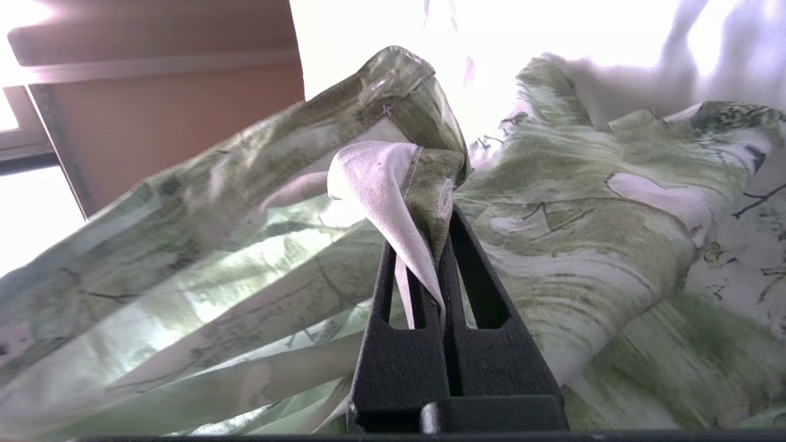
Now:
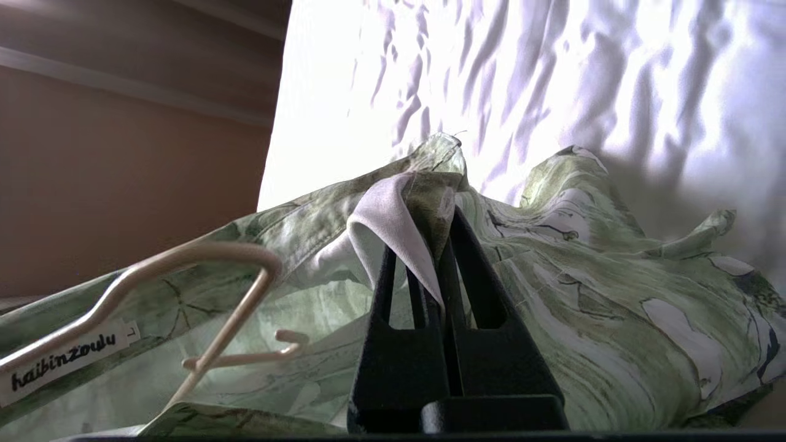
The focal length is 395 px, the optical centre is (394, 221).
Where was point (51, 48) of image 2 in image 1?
[99, 55]
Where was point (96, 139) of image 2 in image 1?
[168, 129]
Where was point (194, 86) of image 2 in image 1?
[231, 46]
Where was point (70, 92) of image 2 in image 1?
[130, 92]
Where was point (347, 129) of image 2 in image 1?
[368, 45]
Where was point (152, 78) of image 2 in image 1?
[191, 52]
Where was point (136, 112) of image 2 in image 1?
[190, 91]
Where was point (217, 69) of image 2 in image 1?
[245, 18]
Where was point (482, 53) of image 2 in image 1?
out of view
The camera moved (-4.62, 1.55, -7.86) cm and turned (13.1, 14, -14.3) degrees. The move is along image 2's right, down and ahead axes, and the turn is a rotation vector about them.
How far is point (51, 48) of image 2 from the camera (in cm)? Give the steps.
In image 1: (99, 55)
Lens distortion: small
With the camera's turn undone = (99, 55) rotated by (-13.1, -14, 14.3) degrees = (7, 42)
Parallax in x = 7 - 51 = -44 px
Pixels from centre = 7 - 394 = -387 px
Depth = (focal length · move right - pixels from centre · move ahead) / parallax = (395 · (-4.62) - (-387) · (-7.86)) / (-44) = (-1824.9 - 3041.82) / (-44) = -4866.72 / (-44) = 110.6 cm
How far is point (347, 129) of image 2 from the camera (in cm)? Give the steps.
In image 1: (368, 45)
Lens distortion: small
With the camera's turn undone = (368, 45) rotated by (-13.1, -14, 14.3) degrees = (306, 128)
Parallax in x = 306 - 347 = -41 px
Pixels from centre = 306 - 394 = -88 px
Depth = (focal length · move right - pixels from centre · move ahead) / parallax = (395 · (-4.62) - (-88) · (-7.86)) / (-41) = (-1824.9 - 691.68) / (-41) = -2516.58 / (-41) = 61.4 cm
